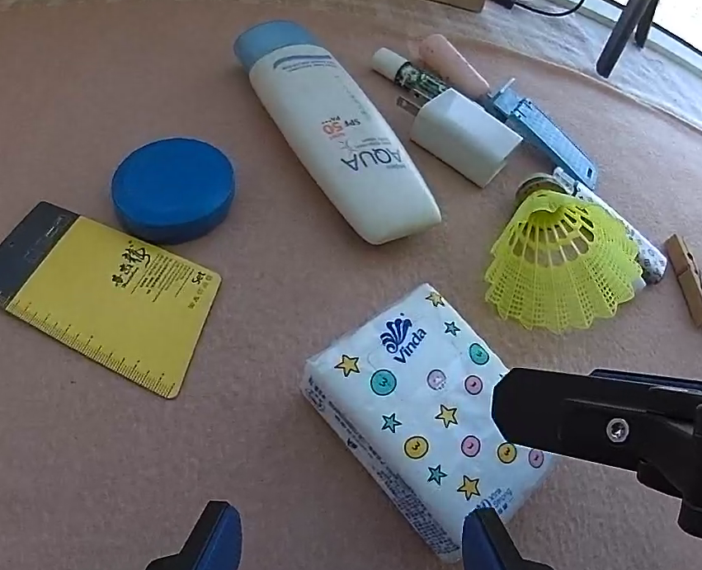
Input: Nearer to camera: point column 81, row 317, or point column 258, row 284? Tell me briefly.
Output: point column 81, row 317
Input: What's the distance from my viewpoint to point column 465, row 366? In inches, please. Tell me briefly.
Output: I'd say 6.0 in.
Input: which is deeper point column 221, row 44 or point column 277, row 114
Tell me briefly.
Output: I think point column 221, row 44.
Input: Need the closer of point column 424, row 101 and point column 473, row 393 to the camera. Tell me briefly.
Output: It looks like point column 473, row 393 is nearer.
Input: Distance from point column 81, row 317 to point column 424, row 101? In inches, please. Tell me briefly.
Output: Around 8.3 in.
